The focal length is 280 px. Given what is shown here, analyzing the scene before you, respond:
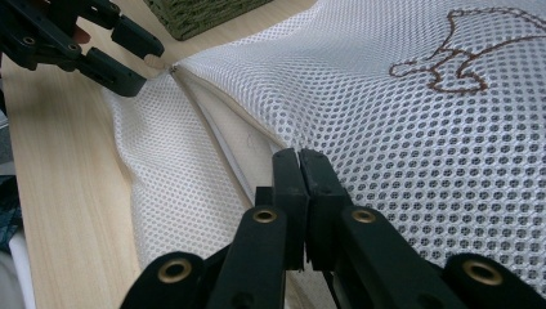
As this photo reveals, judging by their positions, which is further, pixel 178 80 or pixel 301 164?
pixel 178 80

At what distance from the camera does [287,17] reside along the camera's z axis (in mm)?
316

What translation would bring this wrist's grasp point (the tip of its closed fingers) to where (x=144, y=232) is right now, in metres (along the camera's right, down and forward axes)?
(-0.094, 0.046, 0.075)

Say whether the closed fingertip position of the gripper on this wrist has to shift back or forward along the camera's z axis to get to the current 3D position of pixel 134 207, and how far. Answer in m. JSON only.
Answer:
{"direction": "forward", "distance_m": 0.088}

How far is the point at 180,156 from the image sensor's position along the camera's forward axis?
0.719 ft

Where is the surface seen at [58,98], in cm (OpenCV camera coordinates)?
(-21.1, -5.5, 27.3)

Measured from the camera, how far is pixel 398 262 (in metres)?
0.055

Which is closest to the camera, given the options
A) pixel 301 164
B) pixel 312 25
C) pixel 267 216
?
pixel 267 216

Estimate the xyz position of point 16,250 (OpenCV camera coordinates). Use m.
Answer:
(-0.207, 0.078, 0.225)

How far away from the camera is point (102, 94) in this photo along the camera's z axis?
271 mm

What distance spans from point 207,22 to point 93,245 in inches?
9.48

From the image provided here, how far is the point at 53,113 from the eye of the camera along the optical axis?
263 millimetres

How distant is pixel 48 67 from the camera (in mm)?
300

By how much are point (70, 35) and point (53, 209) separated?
14.0 centimetres

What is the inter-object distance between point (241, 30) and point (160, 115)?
139mm

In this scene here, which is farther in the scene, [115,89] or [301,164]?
[115,89]

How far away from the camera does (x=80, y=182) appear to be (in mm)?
221

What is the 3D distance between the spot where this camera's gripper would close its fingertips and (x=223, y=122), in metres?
0.120

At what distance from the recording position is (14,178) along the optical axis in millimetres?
262

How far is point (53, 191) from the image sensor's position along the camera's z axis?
0.716 feet

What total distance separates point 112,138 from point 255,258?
9.13 inches

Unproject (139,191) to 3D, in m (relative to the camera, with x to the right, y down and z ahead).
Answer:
(-0.098, 0.027, 0.206)

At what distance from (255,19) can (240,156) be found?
7.56 inches

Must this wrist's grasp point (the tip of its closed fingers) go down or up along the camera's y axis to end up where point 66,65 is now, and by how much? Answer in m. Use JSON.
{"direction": "up", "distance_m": 0.068}

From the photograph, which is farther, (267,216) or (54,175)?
(54,175)

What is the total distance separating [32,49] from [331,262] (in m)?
0.212

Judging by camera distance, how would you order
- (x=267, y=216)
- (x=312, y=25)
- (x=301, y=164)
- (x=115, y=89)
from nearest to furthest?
1. (x=267, y=216)
2. (x=301, y=164)
3. (x=115, y=89)
4. (x=312, y=25)
